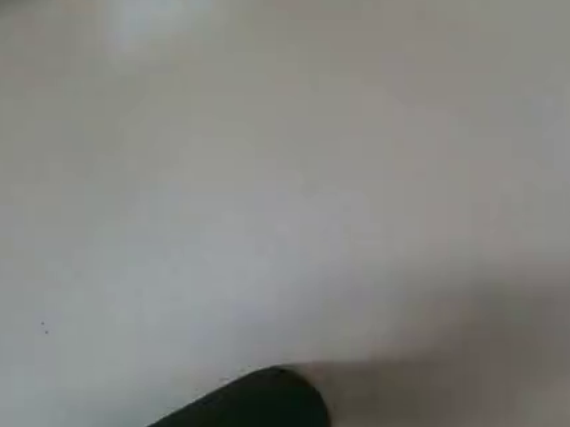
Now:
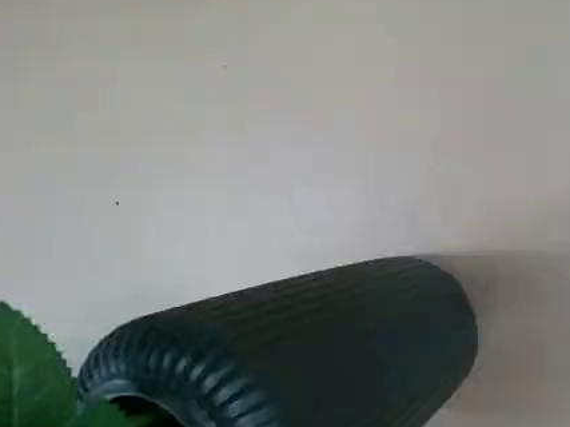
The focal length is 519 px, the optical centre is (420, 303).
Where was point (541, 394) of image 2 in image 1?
out of view
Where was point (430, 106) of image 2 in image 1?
[275, 254]
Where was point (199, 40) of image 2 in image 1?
[99, 206]
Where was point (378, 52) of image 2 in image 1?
[233, 216]
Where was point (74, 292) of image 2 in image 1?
[17, 403]
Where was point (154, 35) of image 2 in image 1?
[64, 202]
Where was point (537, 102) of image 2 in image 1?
[348, 251]
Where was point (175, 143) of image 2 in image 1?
[89, 283]
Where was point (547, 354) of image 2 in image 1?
out of view
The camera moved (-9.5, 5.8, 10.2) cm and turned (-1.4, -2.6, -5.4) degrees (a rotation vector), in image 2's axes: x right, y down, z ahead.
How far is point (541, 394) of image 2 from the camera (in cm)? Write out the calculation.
Same point in image 1: out of view, so can't triangulate
Depth ≈ 30.8 cm
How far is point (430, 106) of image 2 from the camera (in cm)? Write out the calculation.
Same point in image 1: (275, 254)
Lens distortion: small
With the camera's turn undone = (275, 254) rotated by (1.4, 2.6, 5.4) degrees = (305, 230)
Shift in x = 305 − 430 = -125 px
Pixels from centre = 305 − 420 = -115 px
Depth = (focal length × move right − pixels from centre × move ahead) ÷ shift = (519 × (-9.5) − (-115) × 10.2) ÷ (-125) = (-4930.5 − (-1173)) ÷ (-125) = -3757.5 ÷ (-125) = 30.1 cm
